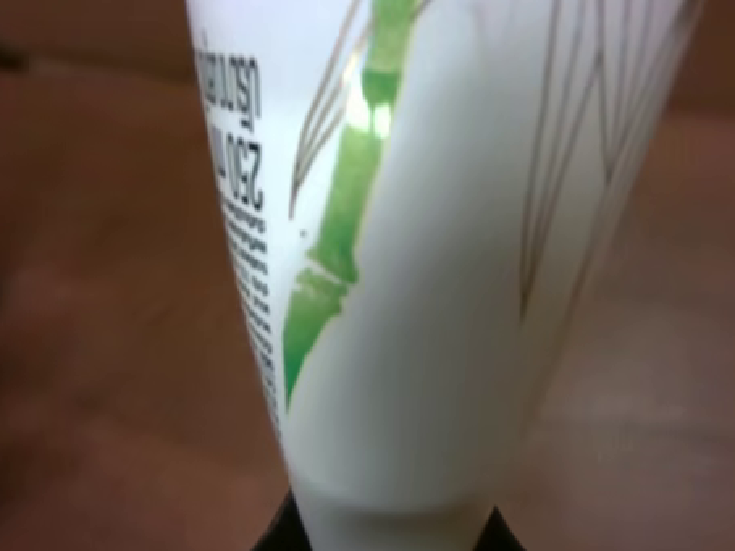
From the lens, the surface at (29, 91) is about six hundred ninety-eight millimetres away.
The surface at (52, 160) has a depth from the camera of six hundred thirty-five millimetres.
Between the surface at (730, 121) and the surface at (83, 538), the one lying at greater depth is the surface at (730, 121).
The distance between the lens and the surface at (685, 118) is four hundred thirty-five millimetres.
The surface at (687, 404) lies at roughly three hundred sixty-two millimetres from the camera.
